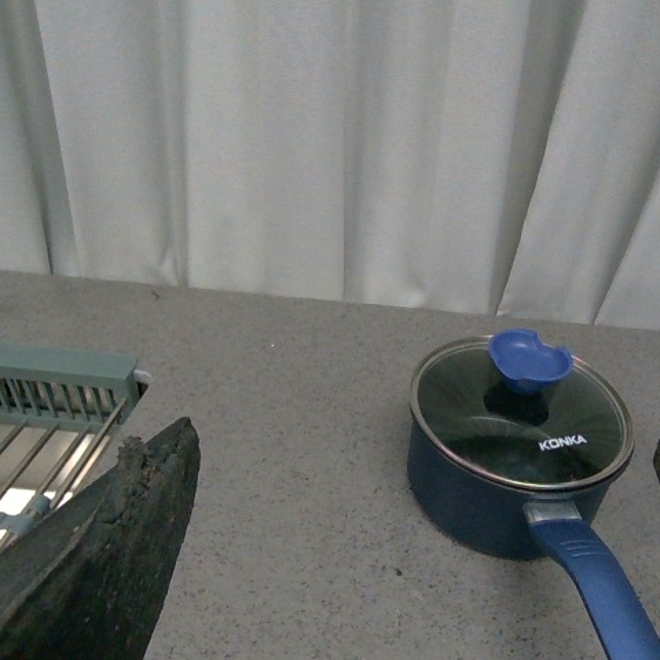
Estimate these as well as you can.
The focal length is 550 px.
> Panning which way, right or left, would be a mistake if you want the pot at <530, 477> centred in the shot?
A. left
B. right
A. left
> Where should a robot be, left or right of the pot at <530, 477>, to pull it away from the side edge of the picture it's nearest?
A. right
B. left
B. left
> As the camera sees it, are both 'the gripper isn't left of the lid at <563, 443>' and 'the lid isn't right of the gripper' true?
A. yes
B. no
B. no
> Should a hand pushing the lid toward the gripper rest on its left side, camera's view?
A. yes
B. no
B. no
